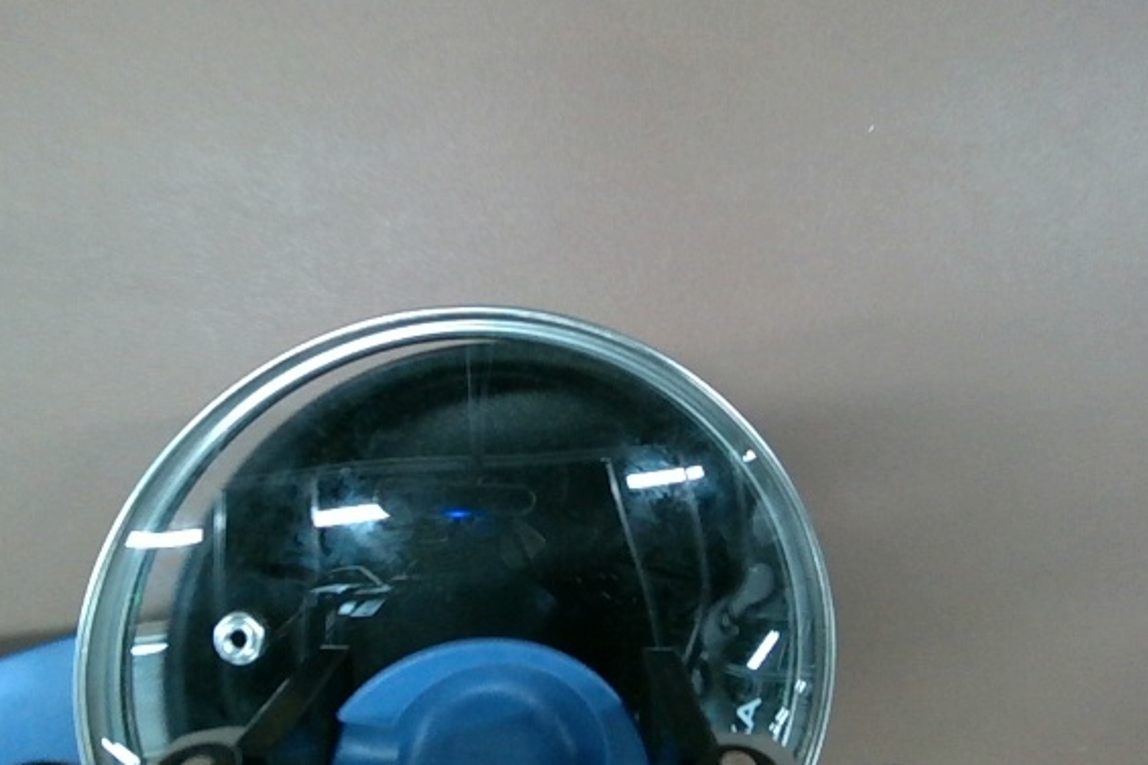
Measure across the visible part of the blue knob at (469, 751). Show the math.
True span ≈ 5.2 cm
Edges: (334, 751), (644, 751)
Apparent span = 644 - 334 = 310 px
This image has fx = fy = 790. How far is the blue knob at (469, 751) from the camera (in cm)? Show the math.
Distance from the camera = focal length · true span / apparent span = 790 · 5.2 / 310 = 13.3 cm
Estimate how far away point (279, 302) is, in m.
0.271
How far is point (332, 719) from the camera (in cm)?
14.6
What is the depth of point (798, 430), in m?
0.290
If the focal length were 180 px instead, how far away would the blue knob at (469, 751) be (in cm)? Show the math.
Distance from the camera = focal length · true span / apparent span = 180 · 5.2 / 310 = 3.0 cm
